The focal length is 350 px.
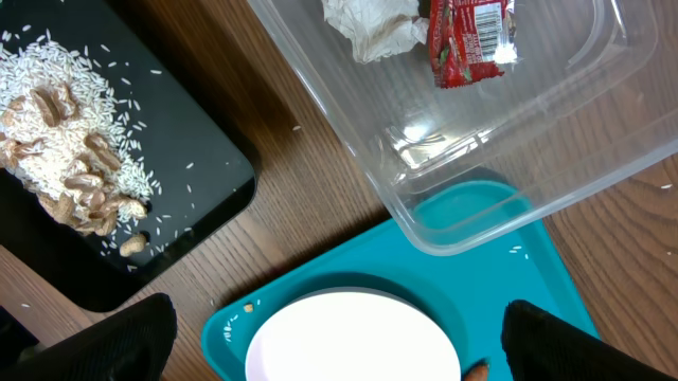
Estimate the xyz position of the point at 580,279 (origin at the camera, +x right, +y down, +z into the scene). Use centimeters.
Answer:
(19.9, 7.4, 28.2)

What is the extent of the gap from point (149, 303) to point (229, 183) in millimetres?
186

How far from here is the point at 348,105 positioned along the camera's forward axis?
9.43 inches

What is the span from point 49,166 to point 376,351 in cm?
30.2

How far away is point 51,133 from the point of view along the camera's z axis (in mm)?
245

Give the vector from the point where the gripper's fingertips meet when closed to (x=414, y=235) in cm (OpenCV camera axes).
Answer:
(3.5, -1.3, 6.3)

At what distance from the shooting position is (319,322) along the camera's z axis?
0.299 meters

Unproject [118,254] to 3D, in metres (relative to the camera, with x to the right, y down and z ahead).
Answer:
(-0.188, 0.054, 0.288)

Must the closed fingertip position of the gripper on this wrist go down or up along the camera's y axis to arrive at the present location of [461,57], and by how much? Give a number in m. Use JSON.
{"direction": "up", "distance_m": 0.110}

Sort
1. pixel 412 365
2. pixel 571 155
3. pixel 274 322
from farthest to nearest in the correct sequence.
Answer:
pixel 412 365 → pixel 274 322 → pixel 571 155

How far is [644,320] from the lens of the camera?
0.294 meters

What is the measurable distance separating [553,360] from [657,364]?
357 millimetres

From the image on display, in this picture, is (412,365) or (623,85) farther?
(412,365)

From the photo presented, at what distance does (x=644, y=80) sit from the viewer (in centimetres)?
22.8

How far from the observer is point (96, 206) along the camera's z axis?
0.261 meters

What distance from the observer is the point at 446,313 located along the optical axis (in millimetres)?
296

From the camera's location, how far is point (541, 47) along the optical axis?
0.222 meters

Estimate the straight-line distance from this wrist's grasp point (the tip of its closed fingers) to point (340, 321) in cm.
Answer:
21.8

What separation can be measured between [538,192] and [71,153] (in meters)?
0.346

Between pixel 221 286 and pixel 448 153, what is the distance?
0.719ft

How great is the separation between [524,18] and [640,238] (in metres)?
0.196

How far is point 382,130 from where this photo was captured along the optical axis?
245 mm

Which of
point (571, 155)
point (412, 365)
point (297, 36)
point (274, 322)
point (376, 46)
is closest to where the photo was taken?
point (376, 46)

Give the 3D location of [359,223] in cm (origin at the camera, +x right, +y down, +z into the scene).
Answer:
(1.6, 2.6, 27.5)

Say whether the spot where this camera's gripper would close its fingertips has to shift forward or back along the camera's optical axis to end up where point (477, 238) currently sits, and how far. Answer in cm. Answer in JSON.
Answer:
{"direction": "forward", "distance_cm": 6.4}

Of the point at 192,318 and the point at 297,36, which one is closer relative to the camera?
the point at 297,36

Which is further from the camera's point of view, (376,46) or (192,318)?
(192,318)
